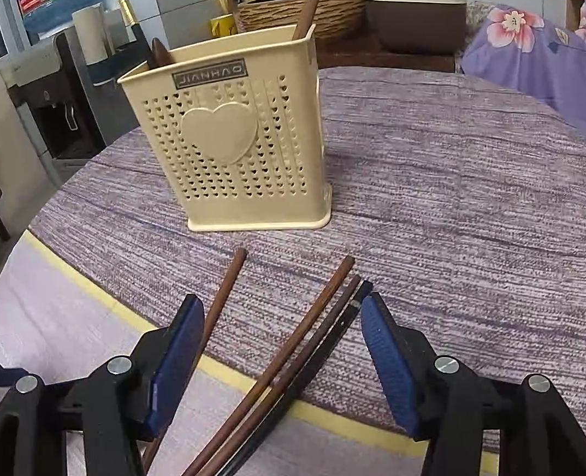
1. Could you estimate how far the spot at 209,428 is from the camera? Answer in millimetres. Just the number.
173
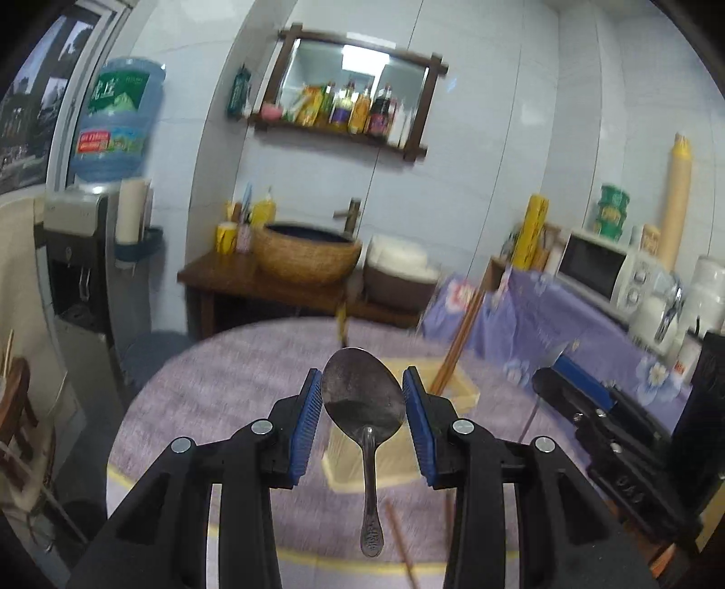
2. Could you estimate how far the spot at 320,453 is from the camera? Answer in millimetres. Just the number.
327
